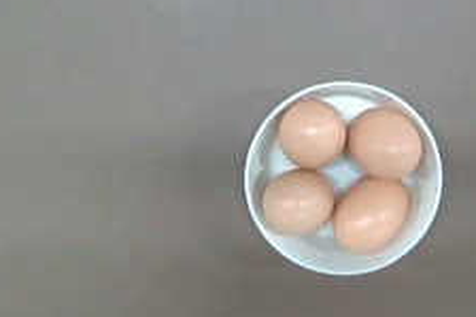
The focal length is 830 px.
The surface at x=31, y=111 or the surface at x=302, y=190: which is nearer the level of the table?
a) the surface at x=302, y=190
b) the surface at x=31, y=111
b)
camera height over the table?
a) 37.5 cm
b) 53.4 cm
b)
